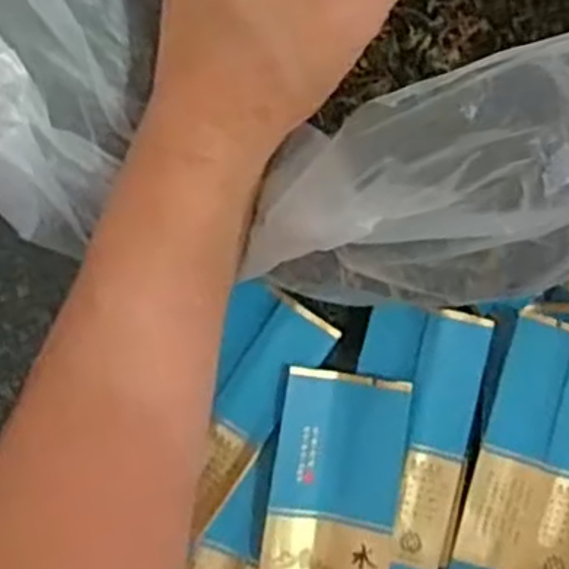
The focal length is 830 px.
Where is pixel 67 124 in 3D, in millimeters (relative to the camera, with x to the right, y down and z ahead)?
(-74, -56, 291)

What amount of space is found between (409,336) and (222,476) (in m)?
0.101

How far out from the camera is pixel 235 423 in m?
0.375

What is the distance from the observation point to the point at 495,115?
0.227 meters

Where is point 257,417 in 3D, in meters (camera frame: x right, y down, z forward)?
(-0.011, 0.057, 0.375)

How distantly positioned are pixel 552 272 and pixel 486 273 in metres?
0.021

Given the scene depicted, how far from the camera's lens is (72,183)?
29.9 centimetres

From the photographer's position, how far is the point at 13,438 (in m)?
0.278

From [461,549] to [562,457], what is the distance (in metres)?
0.058

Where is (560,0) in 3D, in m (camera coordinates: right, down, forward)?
(0.104, -0.106, 0.296)

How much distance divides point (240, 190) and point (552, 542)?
20.3 centimetres

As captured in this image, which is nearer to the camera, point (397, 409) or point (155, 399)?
point (155, 399)

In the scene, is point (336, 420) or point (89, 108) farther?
point (336, 420)

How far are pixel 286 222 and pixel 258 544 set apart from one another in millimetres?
169

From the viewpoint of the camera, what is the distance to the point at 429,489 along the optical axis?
363 mm

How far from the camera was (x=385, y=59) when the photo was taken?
0.290 metres

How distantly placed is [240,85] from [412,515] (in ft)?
0.681

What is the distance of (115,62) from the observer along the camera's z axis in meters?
0.284

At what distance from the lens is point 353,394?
0.367 meters

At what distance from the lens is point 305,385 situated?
0.368 meters
